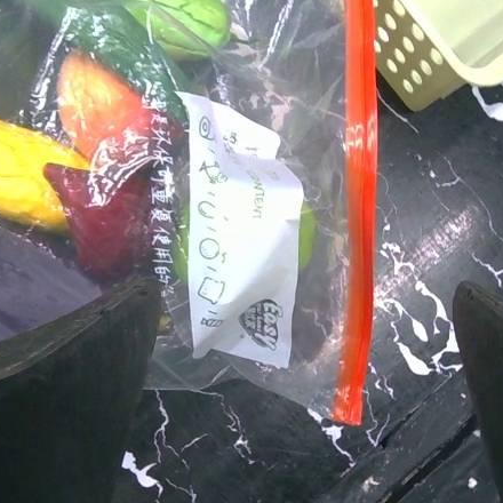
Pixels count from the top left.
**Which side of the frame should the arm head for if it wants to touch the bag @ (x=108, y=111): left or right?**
left

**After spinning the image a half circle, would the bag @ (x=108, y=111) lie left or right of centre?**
right

